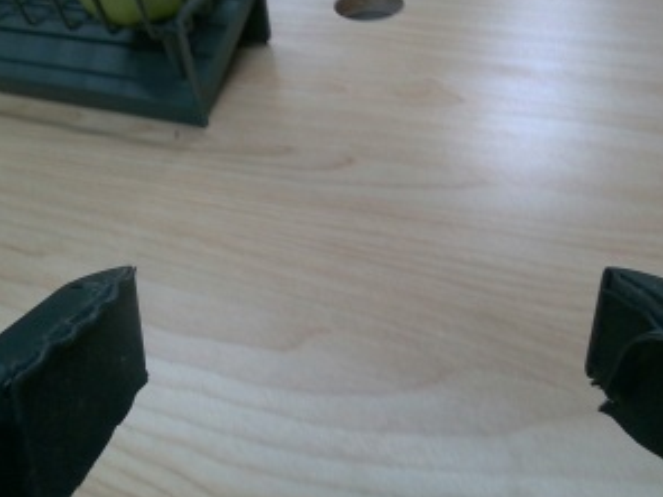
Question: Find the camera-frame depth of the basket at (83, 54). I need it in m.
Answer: 0.291 metres

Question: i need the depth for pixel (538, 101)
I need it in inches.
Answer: 10.5 inches

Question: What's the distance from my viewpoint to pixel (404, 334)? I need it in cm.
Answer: 18.5 centimetres

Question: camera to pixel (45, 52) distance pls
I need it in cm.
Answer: 29.8 centimetres

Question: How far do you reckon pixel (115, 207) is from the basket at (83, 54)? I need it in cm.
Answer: 11.7 centimetres

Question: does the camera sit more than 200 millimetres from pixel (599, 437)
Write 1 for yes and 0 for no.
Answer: 0

